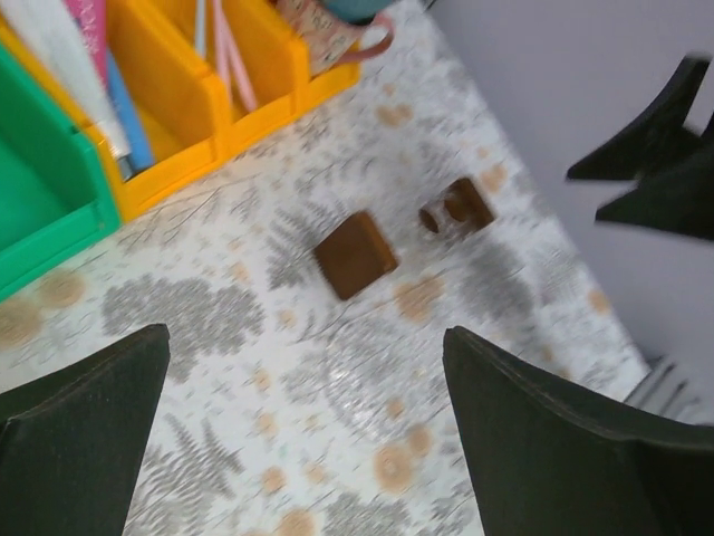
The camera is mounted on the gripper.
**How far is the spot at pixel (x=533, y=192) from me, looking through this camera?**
78.1 centimetres

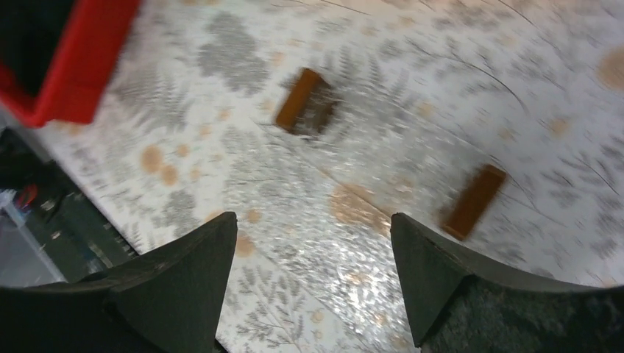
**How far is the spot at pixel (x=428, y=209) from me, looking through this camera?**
31.6 centimetres

